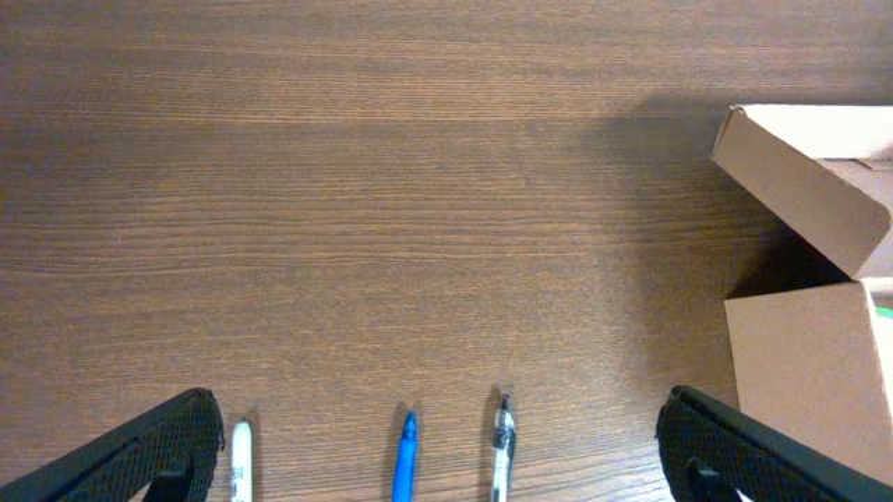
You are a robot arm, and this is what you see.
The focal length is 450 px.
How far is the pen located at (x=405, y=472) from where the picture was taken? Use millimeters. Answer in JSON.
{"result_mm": 277}
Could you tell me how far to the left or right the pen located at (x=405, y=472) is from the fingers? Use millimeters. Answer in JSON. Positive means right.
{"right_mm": -26}
